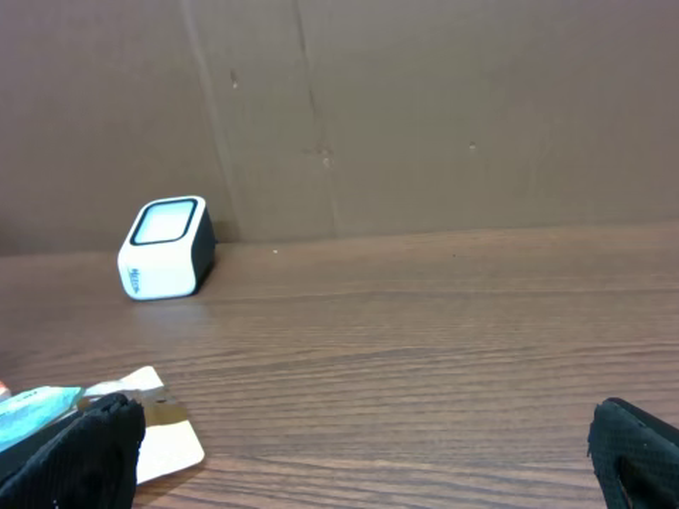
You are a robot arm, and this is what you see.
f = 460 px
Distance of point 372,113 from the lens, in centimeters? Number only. 57.3
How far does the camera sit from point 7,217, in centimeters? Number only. 78.4
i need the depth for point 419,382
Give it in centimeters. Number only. 36.3
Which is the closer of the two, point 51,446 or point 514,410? point 51,446
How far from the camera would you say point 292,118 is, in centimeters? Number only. 59.9
